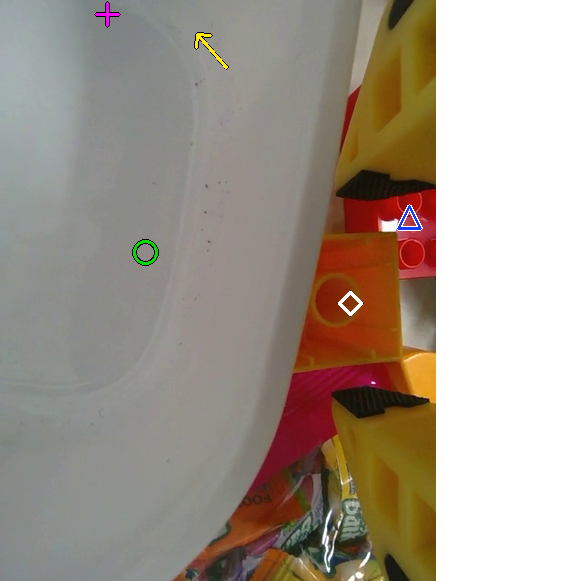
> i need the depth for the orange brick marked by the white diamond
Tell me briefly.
Close to 3.4 in.
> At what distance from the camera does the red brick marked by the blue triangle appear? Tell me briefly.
I'd say 4.4 in.
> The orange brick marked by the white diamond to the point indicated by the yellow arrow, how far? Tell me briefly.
Just about 4.0 in.
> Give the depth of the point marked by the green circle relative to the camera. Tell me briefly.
That's 4.5 in.
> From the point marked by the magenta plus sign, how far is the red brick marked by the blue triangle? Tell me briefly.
The distance is about 4.5 in.
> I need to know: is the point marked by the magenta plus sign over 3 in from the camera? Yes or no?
Yes
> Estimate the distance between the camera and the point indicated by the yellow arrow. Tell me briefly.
Depth: 4.7 in.
